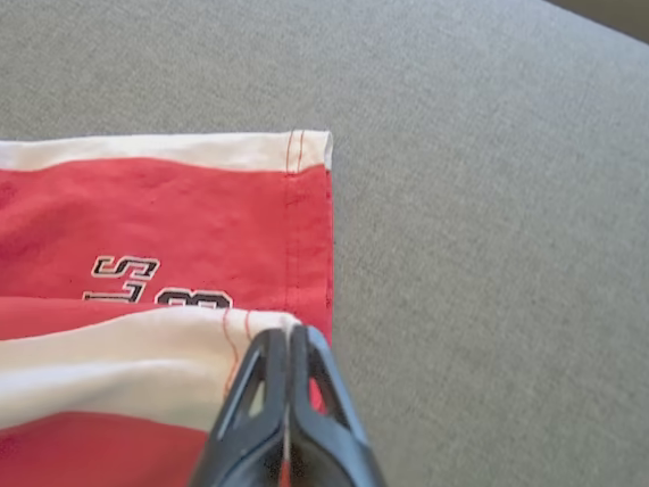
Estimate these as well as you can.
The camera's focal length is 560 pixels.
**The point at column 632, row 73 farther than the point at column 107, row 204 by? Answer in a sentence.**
Subtracting the depth of the point at column 107, row 204 from that of the point at column 632, row 73 gives 7.6 cm.

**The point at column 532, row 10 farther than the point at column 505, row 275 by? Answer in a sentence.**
Subtracting the depth of the point at column 505, row 275 from that of the point at column 532, row 10 gives 8.0 cm.

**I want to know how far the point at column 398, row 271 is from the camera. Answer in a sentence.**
The point at column 398, row 271 has a depth from the camera of 26.4 cm.

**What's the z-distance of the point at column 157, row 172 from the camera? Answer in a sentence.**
From the viewpoint of this photo, the point at column 157, row 172 is 26.5 cm away.

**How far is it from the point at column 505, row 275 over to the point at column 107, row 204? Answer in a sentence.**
Measured in 3D, the distance from the point at column 505, row 275 to the point at column 107, row 204 is 18.7 cm.

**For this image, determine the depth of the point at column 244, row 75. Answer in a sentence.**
From where the picture was taken, the point at column 244, row 75 is about 30.2 cm away.

